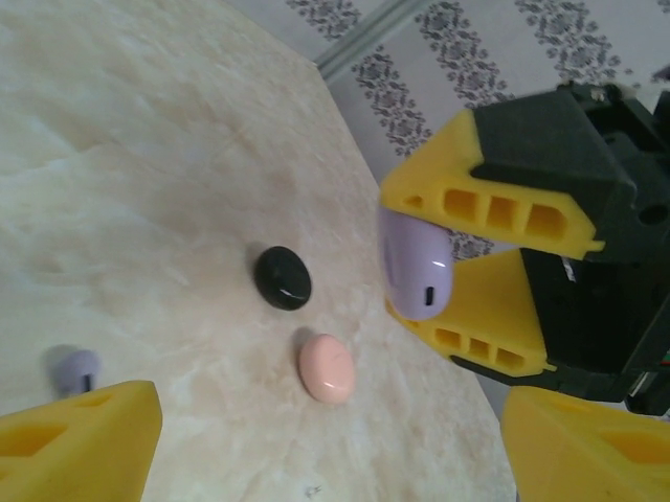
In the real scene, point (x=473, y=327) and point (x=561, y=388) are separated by 4 centimetres, point to point.
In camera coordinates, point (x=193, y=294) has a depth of 24 centimetres.
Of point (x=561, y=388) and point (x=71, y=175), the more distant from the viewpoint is point (x=71, y=175).
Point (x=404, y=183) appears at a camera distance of 13 centimetres.
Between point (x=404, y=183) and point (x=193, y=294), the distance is 16 centimetres.
